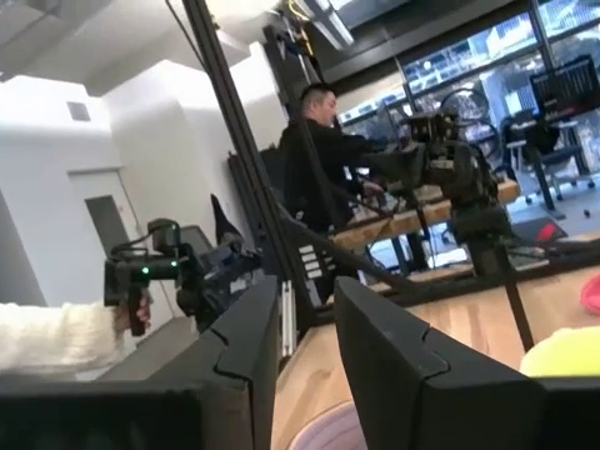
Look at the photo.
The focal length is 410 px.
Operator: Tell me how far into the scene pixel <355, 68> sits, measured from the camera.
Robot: 4.77 meters
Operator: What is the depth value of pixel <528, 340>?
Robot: 0.52 meters
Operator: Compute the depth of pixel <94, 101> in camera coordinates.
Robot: 4.53 meters
